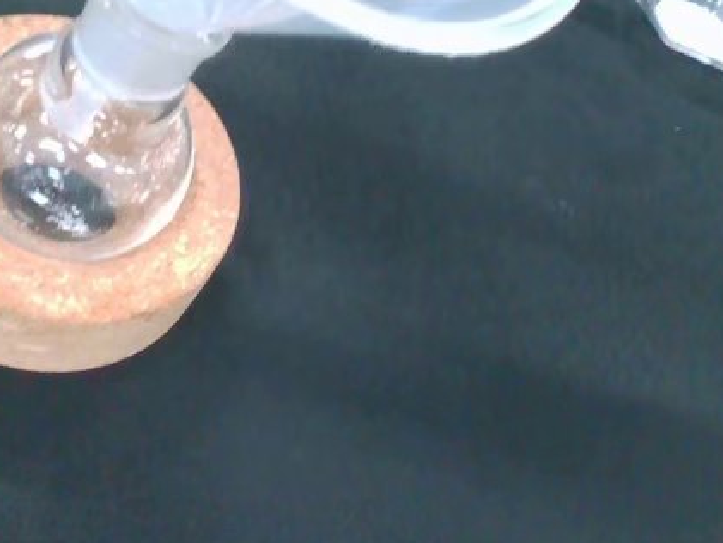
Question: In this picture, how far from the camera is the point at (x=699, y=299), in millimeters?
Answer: 348

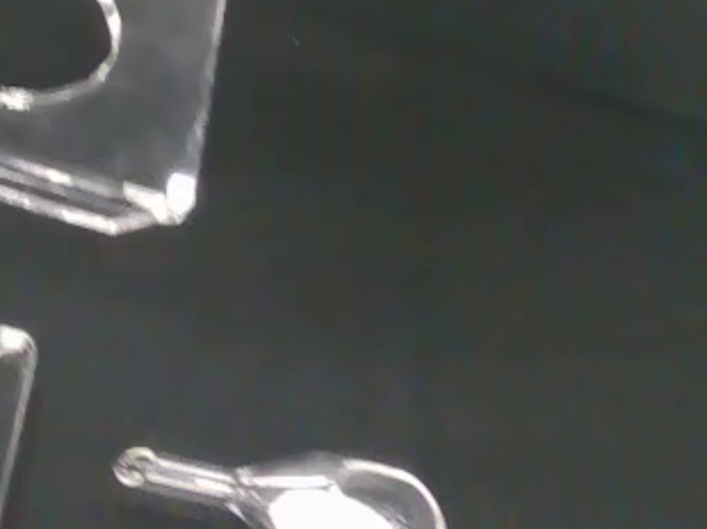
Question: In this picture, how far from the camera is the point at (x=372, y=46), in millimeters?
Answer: 593

